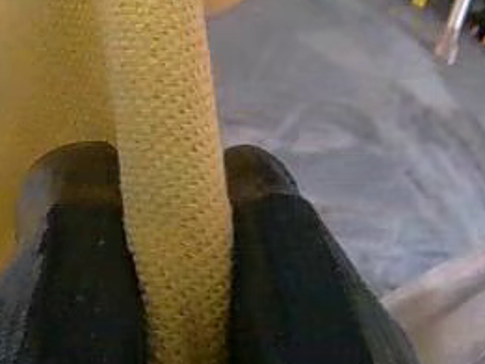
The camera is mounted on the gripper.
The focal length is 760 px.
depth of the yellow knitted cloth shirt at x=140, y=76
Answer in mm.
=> 69mm
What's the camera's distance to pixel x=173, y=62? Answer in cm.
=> 7.0cm
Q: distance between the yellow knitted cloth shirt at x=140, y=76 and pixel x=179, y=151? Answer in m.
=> 0.008m
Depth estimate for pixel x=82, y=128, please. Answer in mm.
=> 95mm
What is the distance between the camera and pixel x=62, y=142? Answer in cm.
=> 10.0cm
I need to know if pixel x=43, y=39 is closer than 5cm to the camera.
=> no
